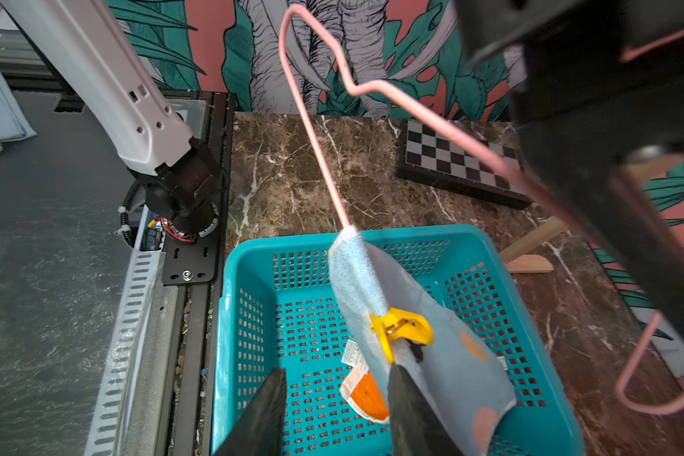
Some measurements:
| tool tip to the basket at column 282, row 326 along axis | 208 millimetres |
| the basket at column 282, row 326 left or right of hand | left |
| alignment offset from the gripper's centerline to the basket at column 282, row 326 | left by 75 millimetres / down by 185 millimetres |
